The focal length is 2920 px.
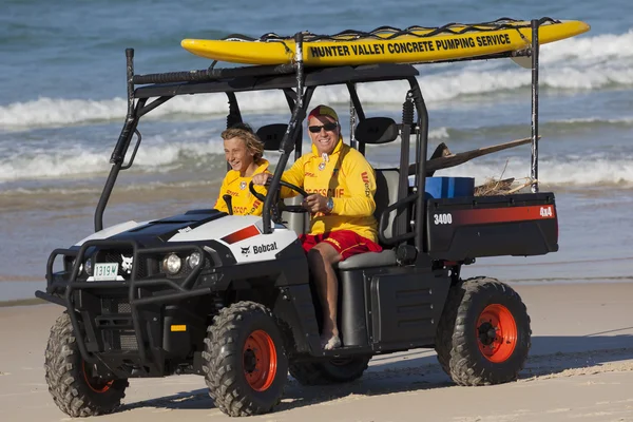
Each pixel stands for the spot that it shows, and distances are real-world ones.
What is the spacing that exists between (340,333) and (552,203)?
7.93 feet

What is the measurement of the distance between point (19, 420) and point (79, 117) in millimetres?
38253

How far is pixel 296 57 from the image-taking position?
1559 cm

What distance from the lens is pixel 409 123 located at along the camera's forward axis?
16.6 meters

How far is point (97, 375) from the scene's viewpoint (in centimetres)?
1559

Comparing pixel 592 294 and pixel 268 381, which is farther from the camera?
pixel 592 294

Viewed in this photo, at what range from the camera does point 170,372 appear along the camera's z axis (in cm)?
1509

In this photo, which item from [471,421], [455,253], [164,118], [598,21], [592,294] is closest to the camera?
[471,421]

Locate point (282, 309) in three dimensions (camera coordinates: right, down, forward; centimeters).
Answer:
(-18, 53, 1562)

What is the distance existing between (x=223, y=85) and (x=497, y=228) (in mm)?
2092

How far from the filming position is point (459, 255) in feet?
55.9

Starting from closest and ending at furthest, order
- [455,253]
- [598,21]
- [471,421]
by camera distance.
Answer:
[471,421], [455,253], [598,21]

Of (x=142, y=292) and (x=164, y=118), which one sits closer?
(x=142, y=292)

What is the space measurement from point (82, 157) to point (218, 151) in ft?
7.02

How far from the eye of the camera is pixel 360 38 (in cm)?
1706

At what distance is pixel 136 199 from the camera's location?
38.1 m

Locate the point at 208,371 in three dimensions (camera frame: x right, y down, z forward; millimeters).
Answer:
(-547, 813, 14750)

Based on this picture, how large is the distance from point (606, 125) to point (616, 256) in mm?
20491

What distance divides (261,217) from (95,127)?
37.0 metres

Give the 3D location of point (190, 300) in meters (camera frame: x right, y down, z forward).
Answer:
(-0.65, 0.46, 15.05)

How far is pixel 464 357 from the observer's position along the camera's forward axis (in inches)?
673

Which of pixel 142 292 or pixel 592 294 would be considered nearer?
pixel 142 292

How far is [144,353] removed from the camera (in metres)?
14.7
